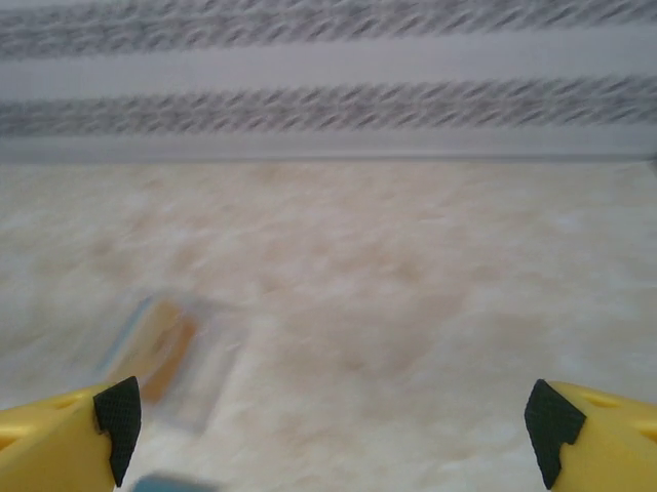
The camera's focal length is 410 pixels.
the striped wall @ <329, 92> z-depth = 0.59 m
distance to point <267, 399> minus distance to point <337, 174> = -0.23 m
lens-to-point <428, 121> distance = 0.61 m
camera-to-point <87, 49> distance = 0.59 m
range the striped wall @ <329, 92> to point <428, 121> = 0.16 m
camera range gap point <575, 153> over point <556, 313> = 0.18 m
